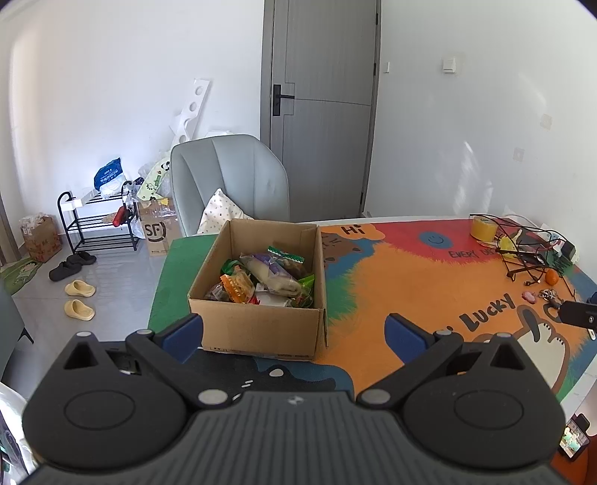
Operator: distance the spot at <358, 318> and the spot at <139, 225>
[feet] Round it. Number only.
Robot: 6
Operator: the spot at <119, 293> vs the spot at <358, 318>, which is further away
Robot: spot at <119, 293>
Operator: Along the viewing direction, how far away is the spot at <433, 237> (feet)? Round it. Number only.
Robot: 2
Operator: Is the spot at <139, 225> nearer to the camera than the spot at <352, 215>, or the other way round?
Robot: spot at <139, 225>
Operator: Give the 3D distance separating the spot at <119, 293> and the spot at <423, 187>. [feet] Round it. Number only.
Robot: 6
Operator: In this picture, how far from the camera is the spot at <423, 187> (feet)? Round it. Number only.
Robot: 5
